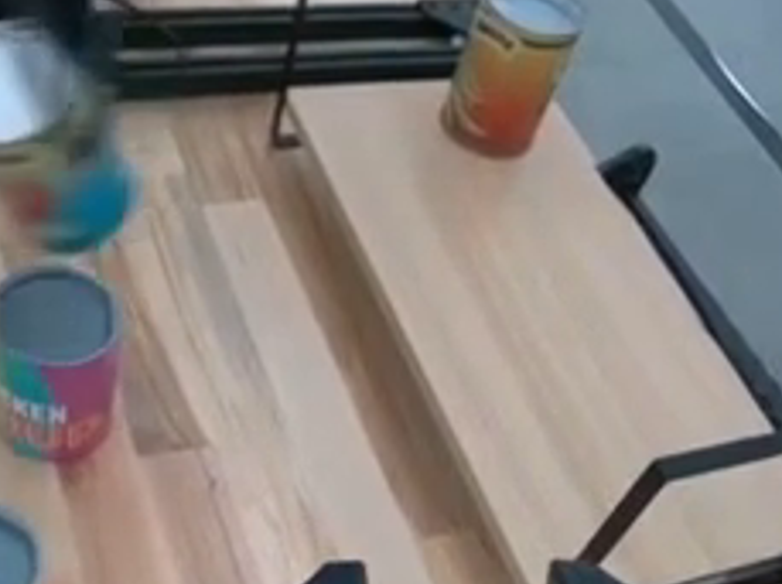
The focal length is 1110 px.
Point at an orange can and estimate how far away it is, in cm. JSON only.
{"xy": [527, 25], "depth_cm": 67.7}
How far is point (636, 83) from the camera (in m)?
2.53
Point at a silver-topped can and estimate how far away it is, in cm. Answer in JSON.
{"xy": [18, 107], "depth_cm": 47.1}
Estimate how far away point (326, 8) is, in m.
0.86
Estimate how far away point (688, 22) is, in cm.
273.9
